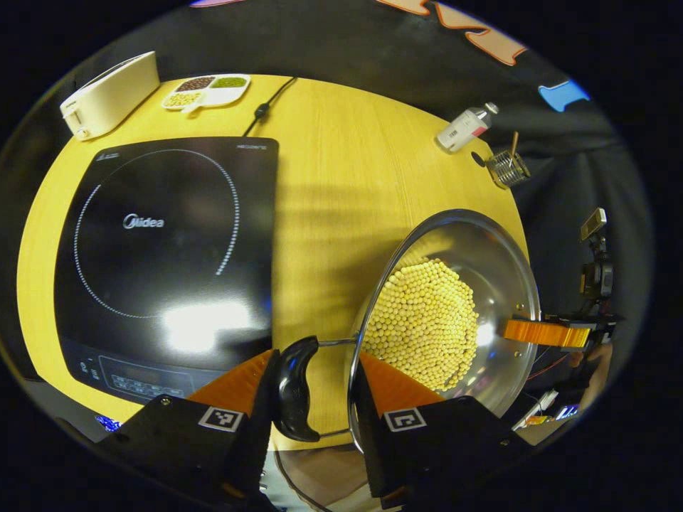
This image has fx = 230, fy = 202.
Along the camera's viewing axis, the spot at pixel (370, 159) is 33.8 centimeters out.
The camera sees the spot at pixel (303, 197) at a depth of 28.0 centimeters.
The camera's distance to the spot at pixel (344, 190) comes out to 30.3 centimeters.
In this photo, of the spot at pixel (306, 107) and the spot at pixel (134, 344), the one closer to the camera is the spot at pixel (134, 344).
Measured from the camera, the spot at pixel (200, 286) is 16.9 centimeters away.
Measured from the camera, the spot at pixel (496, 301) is 22.7 centimeters away.
